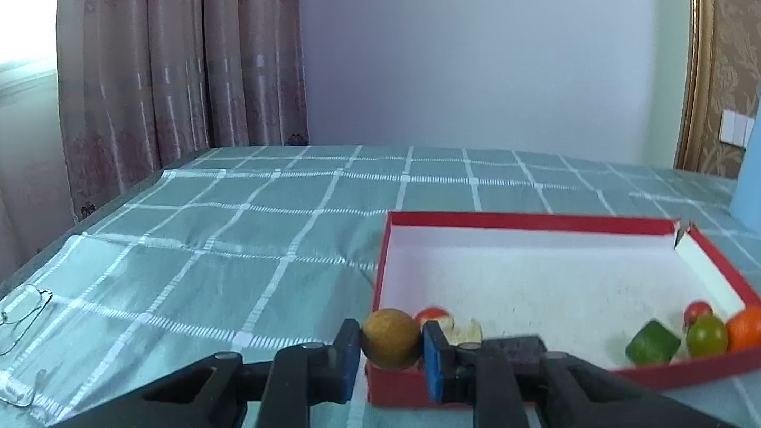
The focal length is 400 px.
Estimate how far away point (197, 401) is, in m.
0.069
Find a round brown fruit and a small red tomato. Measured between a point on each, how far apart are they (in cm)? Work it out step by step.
Round brown fruit: at (391, 333), depth ~ 13.1 cm
Small red tomato: at (695, 309), depth ~ 23.3 cm
Difference across the image ~ 23.4 cm
Depth difference = 23.3 - 13.1 = 10.2 cm
Distance = sqrt(difference across the image**2 + depth difference**2) = sqrt(23.4**2 + 10.2**2) = 25.5 cm
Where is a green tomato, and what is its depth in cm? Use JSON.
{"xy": [707, 337], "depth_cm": 20.2}
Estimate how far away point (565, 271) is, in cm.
32.2
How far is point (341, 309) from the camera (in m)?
0.281
